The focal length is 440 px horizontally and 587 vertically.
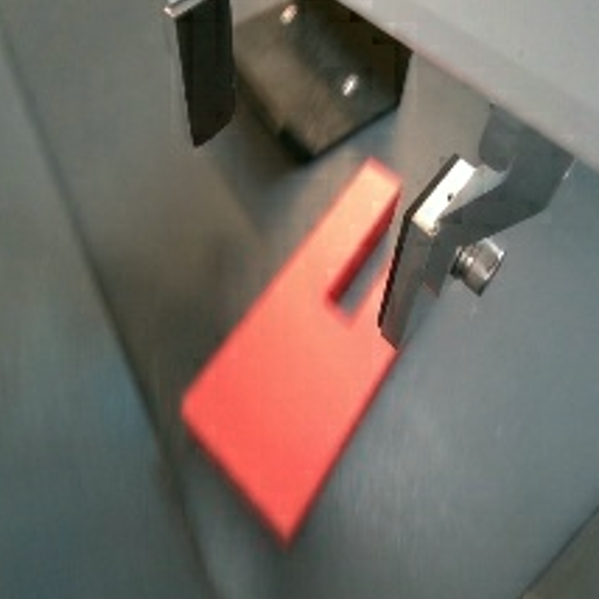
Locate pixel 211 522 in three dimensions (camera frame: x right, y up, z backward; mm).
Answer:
(-40, -76, -196)

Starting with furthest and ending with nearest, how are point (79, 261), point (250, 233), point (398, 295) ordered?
point (250, 233), point (79, 261), point (398, 295)

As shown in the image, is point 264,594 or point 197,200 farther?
point 197,200

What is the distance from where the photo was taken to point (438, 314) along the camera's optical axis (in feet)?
0.81

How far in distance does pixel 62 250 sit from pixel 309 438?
0.15 m

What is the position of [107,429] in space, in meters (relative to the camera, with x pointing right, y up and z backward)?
(-0.082, -0.042, -0.183)

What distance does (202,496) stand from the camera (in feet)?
0.66

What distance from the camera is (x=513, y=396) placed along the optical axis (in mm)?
230

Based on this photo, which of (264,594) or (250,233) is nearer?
(264,594)

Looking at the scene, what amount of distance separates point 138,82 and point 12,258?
157mm

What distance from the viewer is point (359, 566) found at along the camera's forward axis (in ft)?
0.63

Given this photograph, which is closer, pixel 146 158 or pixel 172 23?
pixel 172 23

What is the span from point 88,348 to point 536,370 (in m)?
0.23

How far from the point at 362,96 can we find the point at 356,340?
0.16 meters

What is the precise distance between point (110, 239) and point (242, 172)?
8.8 cm

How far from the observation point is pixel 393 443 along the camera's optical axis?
21.6 centimetres

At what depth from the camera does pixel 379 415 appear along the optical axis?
221mm

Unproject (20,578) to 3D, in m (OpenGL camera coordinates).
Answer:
(-0.086, -0.065, -0.131)

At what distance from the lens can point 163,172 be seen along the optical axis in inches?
10.99

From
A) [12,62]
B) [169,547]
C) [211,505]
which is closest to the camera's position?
[169,547]

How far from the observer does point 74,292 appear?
21.5 cm

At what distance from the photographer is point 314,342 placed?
8.21 inches

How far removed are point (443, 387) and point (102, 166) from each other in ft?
0.76
